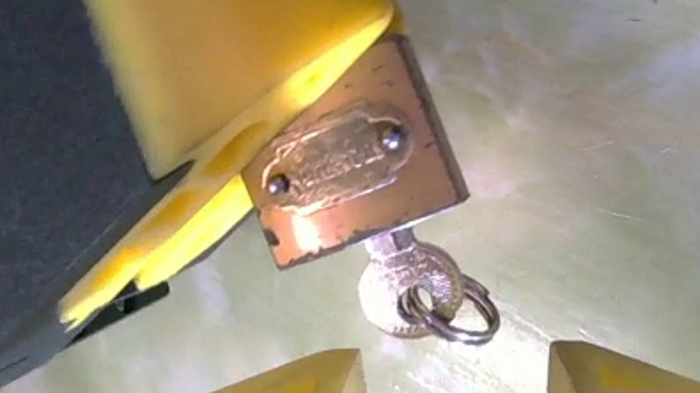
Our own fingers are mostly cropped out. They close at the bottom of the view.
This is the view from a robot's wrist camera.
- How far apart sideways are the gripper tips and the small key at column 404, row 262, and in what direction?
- left: 0.7 centimetres
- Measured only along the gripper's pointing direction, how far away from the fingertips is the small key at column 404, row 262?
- about 1.3 centimetres
